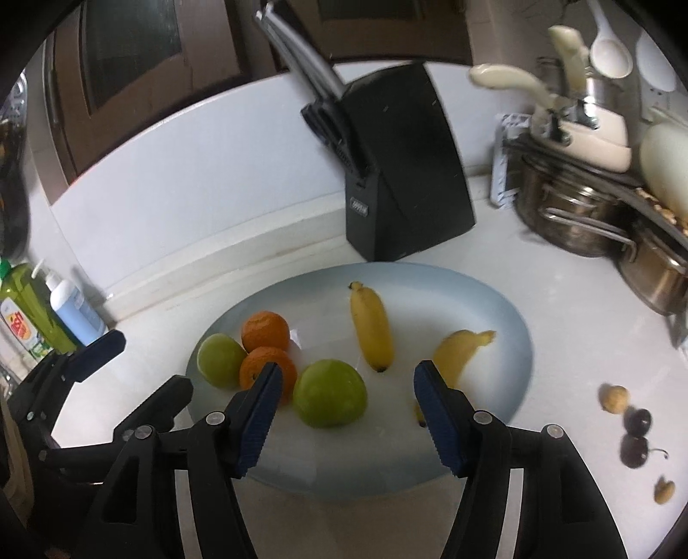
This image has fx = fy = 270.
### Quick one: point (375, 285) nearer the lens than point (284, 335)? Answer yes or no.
no

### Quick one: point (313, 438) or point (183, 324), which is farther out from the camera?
point (183, 324)

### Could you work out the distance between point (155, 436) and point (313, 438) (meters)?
0.135 meters

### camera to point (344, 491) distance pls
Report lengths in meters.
0.134 meters

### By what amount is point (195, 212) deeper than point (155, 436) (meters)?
0.249 meters

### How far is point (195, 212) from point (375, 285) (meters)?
0.264 meters

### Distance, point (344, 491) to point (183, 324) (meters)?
0.293 meters

